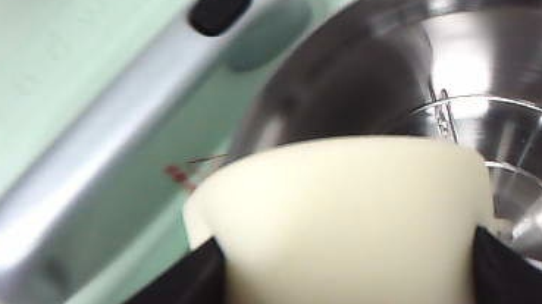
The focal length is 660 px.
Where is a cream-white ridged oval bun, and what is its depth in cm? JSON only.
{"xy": [344, 234], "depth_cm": 10.6}
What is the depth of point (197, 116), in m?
0.238
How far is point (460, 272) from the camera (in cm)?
11.2
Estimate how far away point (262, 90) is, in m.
0.184
